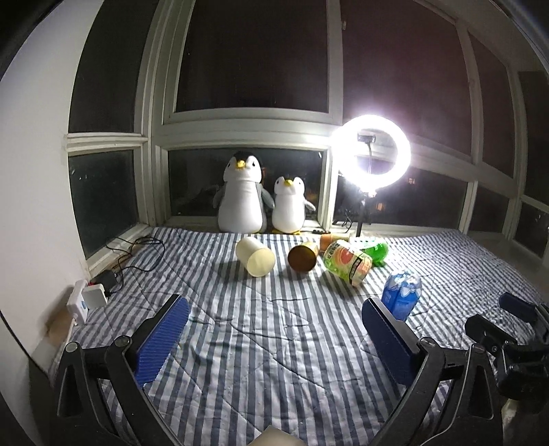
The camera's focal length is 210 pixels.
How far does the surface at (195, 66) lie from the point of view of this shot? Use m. 0.592 m.
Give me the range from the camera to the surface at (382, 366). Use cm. 25.2 cm.
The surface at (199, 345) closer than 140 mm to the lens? No.
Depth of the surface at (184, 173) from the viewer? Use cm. 79.3 cm.
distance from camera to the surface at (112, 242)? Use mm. 563 mm.
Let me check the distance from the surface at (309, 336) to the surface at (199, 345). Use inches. 7.2 in.
